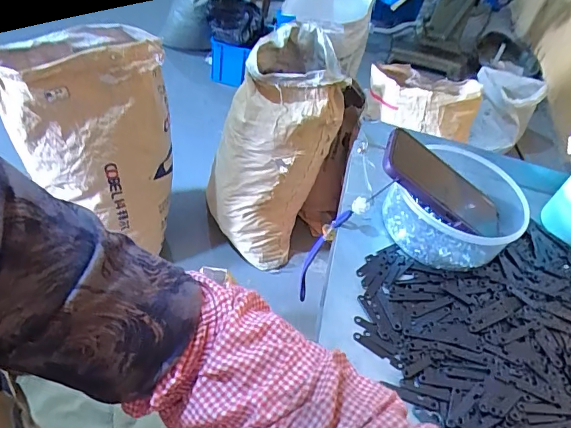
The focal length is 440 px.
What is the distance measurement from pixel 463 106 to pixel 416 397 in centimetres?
103.8

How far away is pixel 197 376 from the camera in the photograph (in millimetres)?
316

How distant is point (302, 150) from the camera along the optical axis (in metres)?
1.27

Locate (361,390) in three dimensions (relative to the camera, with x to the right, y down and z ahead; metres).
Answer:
(0.054, 0.127, 0.319)

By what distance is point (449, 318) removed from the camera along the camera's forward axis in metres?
0.44

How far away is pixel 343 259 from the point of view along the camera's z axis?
1.565 feet

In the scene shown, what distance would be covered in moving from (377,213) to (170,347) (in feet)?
1.07

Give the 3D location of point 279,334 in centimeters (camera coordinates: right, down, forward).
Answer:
(-0.4, 8.9, 32.9)

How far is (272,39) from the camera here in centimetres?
124.4

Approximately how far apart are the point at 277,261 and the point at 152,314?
1.23 m

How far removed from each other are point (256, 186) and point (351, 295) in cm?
88.9

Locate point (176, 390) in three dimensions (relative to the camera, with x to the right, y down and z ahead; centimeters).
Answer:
(-7.8, 12.5, 31.6)

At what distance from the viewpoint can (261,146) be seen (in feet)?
4.04

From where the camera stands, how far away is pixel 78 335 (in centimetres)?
26.2

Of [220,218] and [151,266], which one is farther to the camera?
[220,218]

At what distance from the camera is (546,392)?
0.39 m

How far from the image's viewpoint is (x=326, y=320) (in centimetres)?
42.3

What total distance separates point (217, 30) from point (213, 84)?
0.24 meters

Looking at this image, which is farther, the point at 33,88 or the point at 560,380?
the point at 33,88

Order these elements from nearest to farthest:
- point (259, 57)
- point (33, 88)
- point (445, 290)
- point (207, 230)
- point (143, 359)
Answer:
1. point (143, 359)
2. point (445, 290)
3. point (33, 88)
4. point (259, 57)
5. point (207, 230)

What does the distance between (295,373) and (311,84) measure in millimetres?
938

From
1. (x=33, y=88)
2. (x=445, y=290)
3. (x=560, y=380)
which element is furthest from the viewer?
(x=33, y=88)

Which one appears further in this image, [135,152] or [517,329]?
[135,152]
